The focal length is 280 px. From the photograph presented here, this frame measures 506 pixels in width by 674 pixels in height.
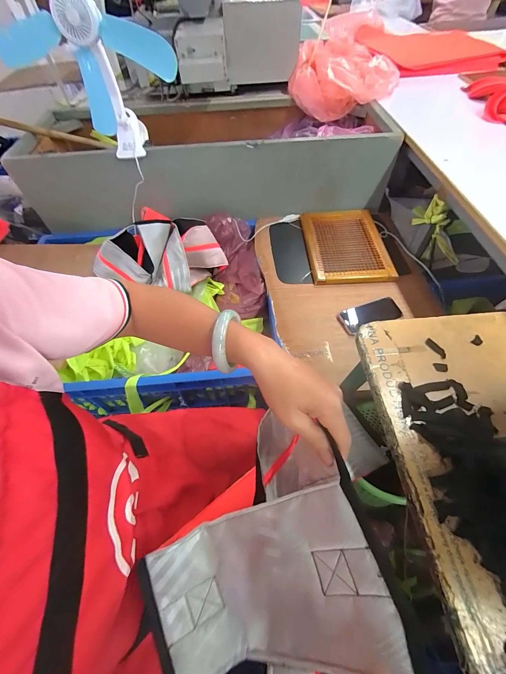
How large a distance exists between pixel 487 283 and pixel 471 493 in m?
0.73

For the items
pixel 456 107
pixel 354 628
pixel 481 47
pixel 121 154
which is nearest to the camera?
pixel 354 628

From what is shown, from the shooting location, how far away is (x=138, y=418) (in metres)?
0.56

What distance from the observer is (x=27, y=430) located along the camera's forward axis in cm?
22.7

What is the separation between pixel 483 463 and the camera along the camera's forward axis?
1.034 ft

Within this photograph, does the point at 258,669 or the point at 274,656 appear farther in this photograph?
the point at 258,669

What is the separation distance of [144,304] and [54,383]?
0.13 m

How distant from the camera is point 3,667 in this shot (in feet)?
0.57

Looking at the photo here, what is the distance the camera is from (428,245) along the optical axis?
81.3 cm

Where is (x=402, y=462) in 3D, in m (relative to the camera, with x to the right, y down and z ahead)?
(0.177, 0.150, 0.328)

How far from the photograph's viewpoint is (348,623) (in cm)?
23.1

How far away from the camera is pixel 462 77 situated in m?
1.03

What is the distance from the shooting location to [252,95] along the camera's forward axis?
103.1 cm

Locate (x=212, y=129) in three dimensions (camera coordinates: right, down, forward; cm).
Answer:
(-15.4, -78.9, 105.0)

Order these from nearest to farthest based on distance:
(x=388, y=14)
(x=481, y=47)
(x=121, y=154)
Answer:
(x=121, y=154)
(x=481, y=47)
(x=388, y=14)

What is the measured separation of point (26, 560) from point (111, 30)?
35.96 inches

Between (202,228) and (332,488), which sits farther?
(202,228)

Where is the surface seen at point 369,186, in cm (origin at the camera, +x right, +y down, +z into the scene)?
(37.2, -47.9, 88.1)

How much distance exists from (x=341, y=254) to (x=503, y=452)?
672mm

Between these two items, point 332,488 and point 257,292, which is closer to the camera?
point 332,488

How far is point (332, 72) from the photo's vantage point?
0.92m

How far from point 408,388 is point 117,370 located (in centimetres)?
69.2

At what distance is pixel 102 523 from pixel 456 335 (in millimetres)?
516
